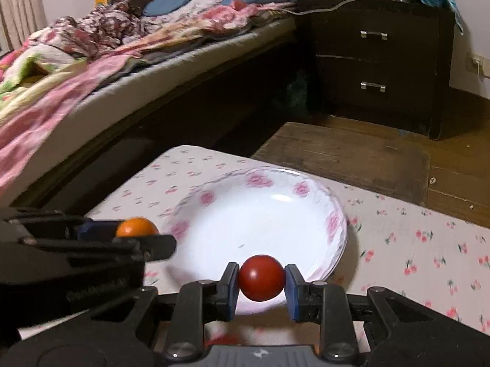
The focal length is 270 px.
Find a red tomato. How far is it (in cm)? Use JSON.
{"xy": [260, 278], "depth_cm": 13.1}
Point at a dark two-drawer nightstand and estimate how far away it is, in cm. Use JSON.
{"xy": [380, 64], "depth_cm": 77.5}
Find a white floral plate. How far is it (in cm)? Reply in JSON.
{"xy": [272, 211], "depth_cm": 30.6}
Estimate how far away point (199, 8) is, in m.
0.936
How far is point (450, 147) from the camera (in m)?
0.807
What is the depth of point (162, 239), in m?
0.169
